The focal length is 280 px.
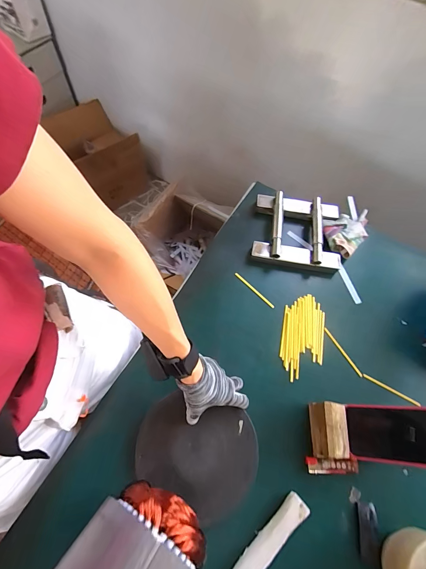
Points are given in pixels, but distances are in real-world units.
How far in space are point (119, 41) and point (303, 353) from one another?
1403 millimetres

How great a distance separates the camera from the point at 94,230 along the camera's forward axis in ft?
0.870

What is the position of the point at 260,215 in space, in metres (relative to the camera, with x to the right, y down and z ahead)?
(0.116, -0.169, 0.691)

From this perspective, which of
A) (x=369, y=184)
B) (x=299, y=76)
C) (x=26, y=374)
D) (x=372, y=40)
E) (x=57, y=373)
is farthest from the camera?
(x=369, y=184)

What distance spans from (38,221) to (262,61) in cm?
114.4

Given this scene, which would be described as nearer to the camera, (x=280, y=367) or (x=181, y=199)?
(x=280, y=367)

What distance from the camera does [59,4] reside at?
3.686ft

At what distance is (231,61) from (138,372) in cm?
121.5

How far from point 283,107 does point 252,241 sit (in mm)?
736

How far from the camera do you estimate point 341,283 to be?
61.9 cm

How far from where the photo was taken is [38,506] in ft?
1.380

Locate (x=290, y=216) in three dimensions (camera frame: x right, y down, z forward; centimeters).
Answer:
(18.8, -16.6, 68.4)

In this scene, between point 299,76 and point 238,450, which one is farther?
point 299,76

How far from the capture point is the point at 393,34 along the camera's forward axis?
721 mm

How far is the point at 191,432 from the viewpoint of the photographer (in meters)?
0.467

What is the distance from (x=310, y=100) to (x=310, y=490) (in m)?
1.090

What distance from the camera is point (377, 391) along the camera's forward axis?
0.522 metres

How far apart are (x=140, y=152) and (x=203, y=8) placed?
0.630 metres

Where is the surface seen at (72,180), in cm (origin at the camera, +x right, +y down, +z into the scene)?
(-11.8, -8.7, 23.6)

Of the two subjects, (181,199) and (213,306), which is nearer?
(213,306)

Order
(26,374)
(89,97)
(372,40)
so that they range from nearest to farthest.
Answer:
(26,374)
(372,40)
(89,97)

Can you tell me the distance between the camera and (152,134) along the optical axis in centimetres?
136.5

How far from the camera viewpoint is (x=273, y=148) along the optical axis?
1162 millimetres
